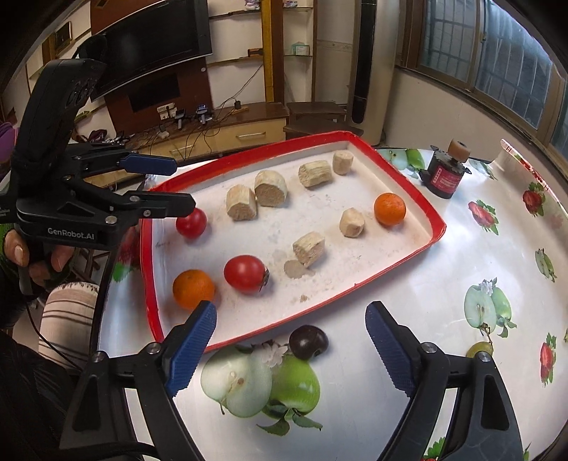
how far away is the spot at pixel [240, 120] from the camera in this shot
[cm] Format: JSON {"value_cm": 148.5}
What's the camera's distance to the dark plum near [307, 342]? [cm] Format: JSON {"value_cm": 14.3}
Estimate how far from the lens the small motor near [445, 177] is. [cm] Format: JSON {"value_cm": 24.7}
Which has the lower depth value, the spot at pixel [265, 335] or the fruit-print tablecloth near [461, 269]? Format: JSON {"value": "spot at pixel [265, 335]"}
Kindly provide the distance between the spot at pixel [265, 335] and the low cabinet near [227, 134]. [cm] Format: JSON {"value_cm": 170.1}
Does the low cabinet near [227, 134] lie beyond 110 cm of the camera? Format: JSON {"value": true}
